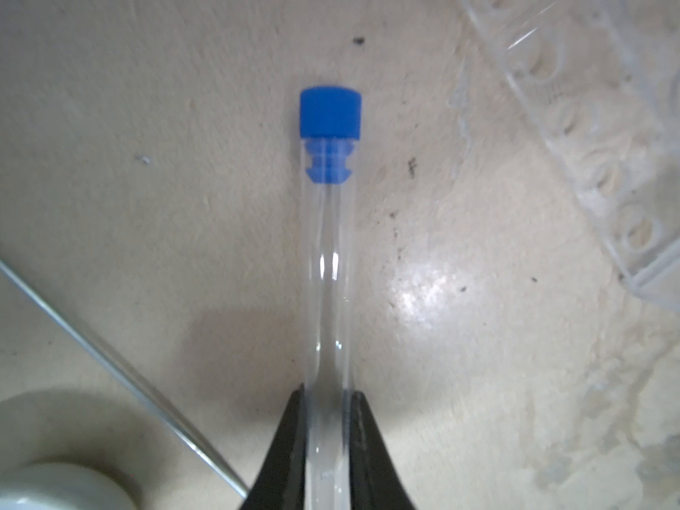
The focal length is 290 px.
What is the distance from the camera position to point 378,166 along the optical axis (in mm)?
82

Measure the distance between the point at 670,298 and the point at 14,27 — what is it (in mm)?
206

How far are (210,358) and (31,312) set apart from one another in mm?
55

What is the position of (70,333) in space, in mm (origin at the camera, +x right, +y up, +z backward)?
(-85, -23, -88)

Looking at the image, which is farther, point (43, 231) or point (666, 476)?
point (666, 476)

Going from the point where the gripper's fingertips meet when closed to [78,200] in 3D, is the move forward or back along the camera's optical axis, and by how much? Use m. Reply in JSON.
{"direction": "back", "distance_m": 0.017}

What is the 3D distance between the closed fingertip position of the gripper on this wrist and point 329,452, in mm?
14

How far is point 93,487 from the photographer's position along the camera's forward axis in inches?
3.34

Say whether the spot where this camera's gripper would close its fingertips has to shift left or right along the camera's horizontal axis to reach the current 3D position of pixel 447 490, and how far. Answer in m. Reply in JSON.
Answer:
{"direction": "right", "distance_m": 0.044}

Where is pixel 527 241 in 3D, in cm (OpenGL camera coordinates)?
(5.8, 0.4, -9.1)

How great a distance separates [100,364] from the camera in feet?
0.298

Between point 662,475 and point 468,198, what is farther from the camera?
point 662,475

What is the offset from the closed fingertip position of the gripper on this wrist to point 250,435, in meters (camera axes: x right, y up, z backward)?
(-0.027, -0.011, -0.005)

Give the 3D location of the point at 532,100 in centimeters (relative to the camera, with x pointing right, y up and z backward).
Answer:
(5.4, 4.1, -8.0)

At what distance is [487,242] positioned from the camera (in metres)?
0.090

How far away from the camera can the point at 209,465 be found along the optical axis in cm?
10.2

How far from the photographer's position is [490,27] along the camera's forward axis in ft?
0.247

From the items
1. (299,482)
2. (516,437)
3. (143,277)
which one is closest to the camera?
(299,482)

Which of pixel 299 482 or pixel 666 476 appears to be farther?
pixel 666 476

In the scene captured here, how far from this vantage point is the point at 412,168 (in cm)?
8.3

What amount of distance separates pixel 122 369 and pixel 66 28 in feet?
0.302

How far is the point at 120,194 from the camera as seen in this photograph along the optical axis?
0.079m

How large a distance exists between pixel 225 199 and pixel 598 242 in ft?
0.378

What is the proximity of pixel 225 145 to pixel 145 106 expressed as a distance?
23 mm

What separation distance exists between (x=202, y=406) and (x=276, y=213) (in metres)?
0.067

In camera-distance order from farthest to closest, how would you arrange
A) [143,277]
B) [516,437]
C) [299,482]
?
1. [516,437]
2. [143,277]
3. [299,482]

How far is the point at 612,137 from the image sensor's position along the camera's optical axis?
3.31 inches
